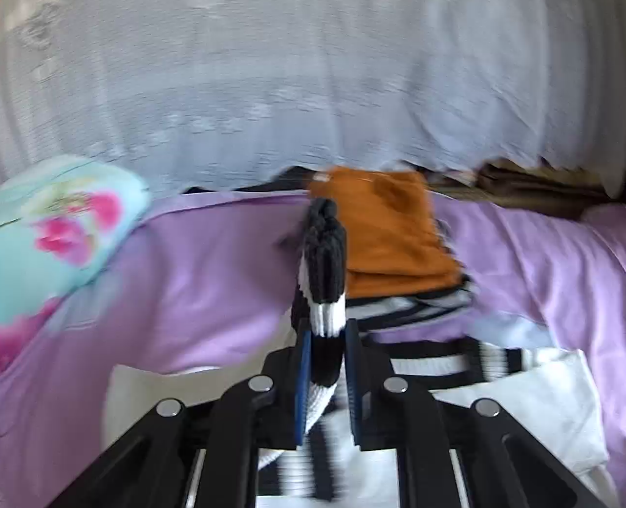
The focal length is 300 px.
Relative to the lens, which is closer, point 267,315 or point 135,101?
point 267,315

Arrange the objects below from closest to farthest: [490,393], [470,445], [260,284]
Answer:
[470,445] → [490,393] → [260,284]

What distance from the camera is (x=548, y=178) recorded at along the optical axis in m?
0.560

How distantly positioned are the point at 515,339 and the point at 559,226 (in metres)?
0.346

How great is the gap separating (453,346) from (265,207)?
0.381m

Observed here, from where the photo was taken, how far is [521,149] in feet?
1.663

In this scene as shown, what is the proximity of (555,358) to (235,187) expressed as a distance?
64.2 centimetres

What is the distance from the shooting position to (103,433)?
178 millimetres

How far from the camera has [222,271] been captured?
0.386 meters

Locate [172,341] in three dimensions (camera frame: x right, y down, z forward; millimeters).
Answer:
(-142, 88, 271)

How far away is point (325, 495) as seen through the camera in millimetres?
167

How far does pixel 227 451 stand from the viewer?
0.169 feet

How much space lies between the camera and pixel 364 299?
0.315 metres

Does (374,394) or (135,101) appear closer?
(374,394)

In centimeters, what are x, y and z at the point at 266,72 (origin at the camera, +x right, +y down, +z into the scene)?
(-9.4, -35.1, 50.4)

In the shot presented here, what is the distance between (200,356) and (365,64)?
1.823 ft

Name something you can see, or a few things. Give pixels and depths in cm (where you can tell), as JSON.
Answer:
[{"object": "floral turquoise pillow", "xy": [28, 243]}, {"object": "folded orange garment", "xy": [389, 232], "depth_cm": 31.5}]

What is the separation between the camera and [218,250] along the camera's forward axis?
16.59 inches
